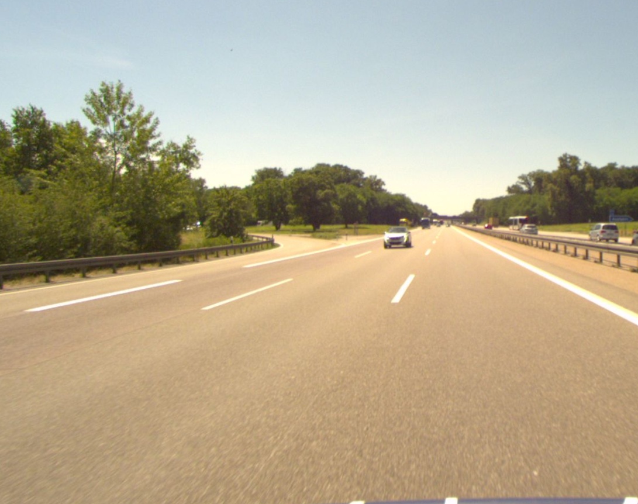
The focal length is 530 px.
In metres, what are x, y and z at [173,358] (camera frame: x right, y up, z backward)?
(-1.76, -1.41, -7.88)

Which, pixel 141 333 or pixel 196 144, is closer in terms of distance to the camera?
pixel 141 333

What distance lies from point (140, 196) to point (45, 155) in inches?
1102

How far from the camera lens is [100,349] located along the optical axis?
29.1 ft

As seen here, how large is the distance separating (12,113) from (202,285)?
48.6 metres

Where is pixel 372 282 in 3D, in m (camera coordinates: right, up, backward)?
(1.78, -0.89, -15.95)

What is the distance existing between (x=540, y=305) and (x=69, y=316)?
980cm

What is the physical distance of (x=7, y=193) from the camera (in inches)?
961

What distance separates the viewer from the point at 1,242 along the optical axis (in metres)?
22.2

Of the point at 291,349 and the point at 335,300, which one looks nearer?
the point at 291,349

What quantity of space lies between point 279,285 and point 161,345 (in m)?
7.73

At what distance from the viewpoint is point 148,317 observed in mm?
11825

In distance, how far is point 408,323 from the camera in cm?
898

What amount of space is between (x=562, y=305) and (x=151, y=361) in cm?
698

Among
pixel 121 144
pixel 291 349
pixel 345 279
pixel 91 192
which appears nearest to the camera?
pixel 291 349

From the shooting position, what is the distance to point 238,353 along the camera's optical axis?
787 cm

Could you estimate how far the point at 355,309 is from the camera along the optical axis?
10936 mm

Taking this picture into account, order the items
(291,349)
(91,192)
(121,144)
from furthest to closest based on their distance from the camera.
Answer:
(121,144), (91,192), (291,349)

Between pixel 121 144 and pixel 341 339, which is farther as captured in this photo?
pixel 121 144

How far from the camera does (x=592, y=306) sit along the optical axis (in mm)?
9642

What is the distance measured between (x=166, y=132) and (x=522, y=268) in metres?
26.4

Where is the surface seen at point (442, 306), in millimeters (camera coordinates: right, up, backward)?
(2598, -1117, -10531)

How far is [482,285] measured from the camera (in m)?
13.4
